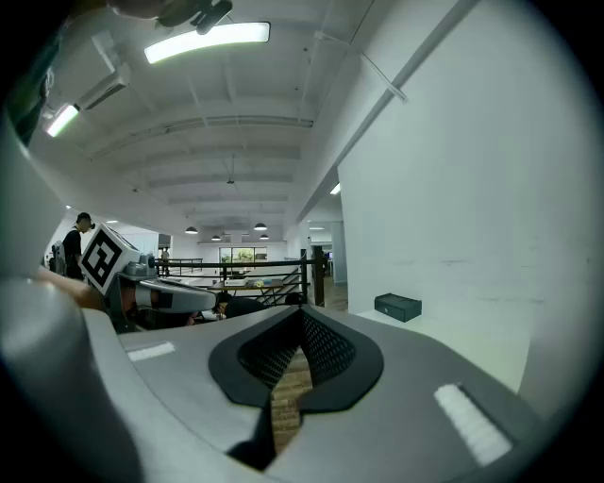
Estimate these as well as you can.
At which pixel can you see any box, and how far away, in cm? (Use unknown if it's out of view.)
<397, 307>, 61 centimetres
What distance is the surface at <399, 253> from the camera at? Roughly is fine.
77 centimetres
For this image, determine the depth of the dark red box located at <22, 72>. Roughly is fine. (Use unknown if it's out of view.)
unknown
